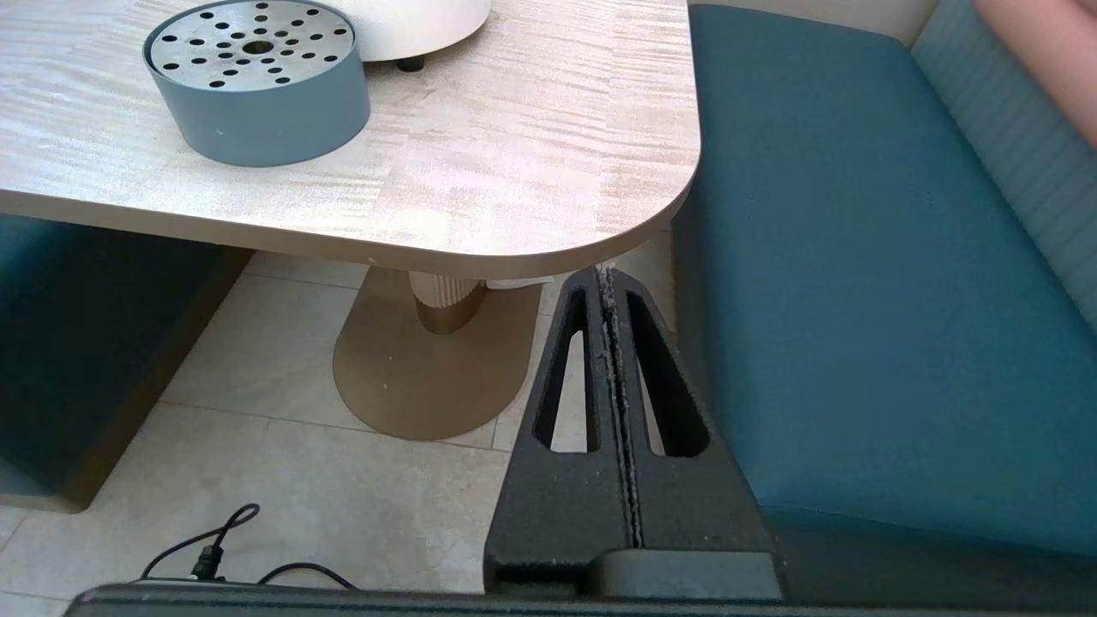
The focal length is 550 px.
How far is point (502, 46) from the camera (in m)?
0.470
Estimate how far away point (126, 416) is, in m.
0.913
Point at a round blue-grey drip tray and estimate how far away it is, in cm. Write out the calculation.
Pixel: (253, 62)
Edges: (164, 97), (361, 64)
Size in pixels = sqrt((361 - 164)^2 + (97 - 64)^2) = 200 px
Physical size ≈ 11.3 cm
Depth = focal length * physical size / size in pixels = 550 * 11.3 / 200 = 31.1 cm
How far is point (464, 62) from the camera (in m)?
0.450
